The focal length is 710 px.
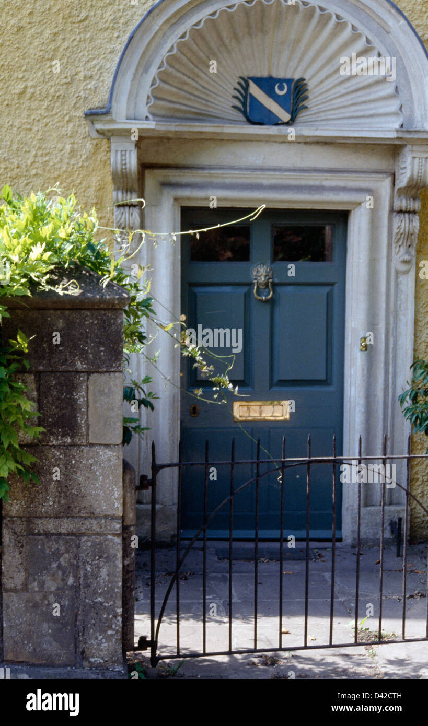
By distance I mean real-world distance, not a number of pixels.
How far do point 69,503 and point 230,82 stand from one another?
3295mm

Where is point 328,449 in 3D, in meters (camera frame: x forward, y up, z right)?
(5.13, -0.63, 0.84)

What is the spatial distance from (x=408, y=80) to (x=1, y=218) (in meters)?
3.18

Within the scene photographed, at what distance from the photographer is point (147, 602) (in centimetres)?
399

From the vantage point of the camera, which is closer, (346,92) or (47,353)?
(47,353)

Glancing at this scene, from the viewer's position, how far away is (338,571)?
4.55m

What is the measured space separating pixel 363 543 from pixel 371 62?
3328mm

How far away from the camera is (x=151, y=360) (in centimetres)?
320

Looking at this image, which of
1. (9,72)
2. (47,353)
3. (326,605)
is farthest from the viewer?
(9,72)

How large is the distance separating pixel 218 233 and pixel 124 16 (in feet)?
5.15

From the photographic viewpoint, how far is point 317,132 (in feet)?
15.3

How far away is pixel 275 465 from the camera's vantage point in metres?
4.95

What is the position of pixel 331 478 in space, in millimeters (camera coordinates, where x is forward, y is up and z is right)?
(5098, -836, 846)

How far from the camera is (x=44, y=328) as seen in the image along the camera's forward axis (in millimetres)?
2709

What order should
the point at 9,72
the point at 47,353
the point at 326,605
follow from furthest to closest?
the point at 9,72, the point at 326,605, the point at 47,353

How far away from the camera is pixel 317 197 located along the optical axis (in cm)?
489

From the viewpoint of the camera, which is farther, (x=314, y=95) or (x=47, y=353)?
(x=314, y=95)

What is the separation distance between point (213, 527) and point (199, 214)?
2251mm

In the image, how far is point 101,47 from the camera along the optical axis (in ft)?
15.6

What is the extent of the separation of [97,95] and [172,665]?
11.8ft

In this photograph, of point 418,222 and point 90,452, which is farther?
point 418,222

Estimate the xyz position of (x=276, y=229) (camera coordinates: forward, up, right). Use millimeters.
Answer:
(5109, 971, 454)

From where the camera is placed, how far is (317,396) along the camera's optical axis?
5125 mm
